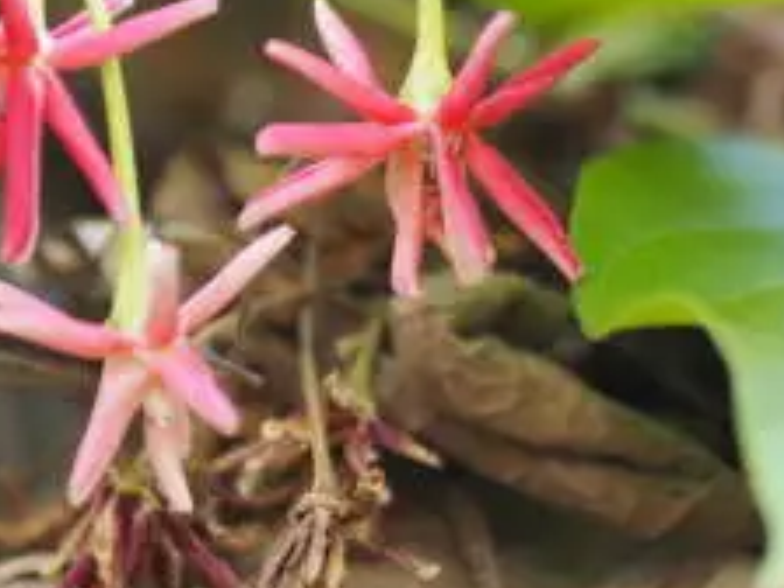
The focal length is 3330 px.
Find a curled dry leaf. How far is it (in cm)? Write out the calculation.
Location: (554, 428)
Opposite edges: (393, 337), (757, 537)
Apparent size = √((757 - 393)² + (537 - 337)²) = 415 px
Physical size ≈ 4.5 cm
Distance = focal length · physical size / apparent size = 3330 · 4.5 / 415 = 36.1 cm
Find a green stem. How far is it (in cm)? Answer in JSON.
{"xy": [117, 145], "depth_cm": 32.5}
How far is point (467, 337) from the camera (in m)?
0.359
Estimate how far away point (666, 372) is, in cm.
37.3
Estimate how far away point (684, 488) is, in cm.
36.0
